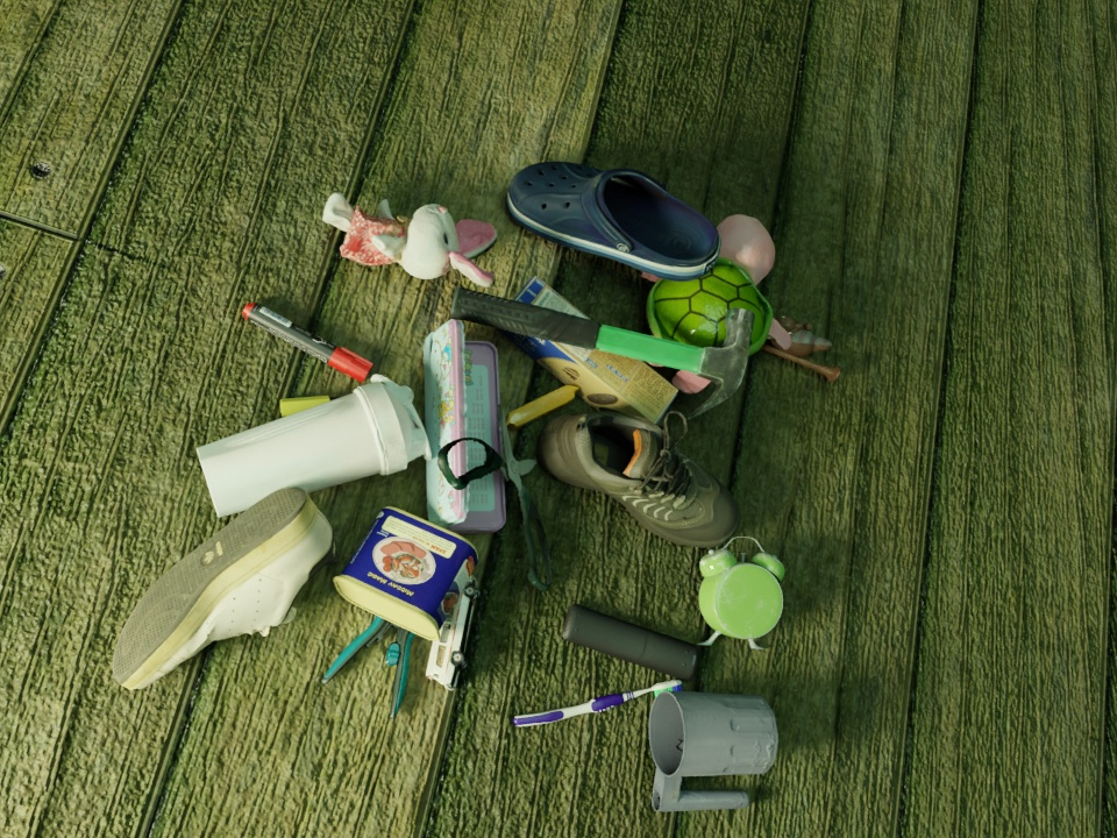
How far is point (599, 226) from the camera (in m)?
1.145
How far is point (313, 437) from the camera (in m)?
1.013
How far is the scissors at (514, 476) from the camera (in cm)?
107.2
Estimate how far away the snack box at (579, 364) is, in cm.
118.0
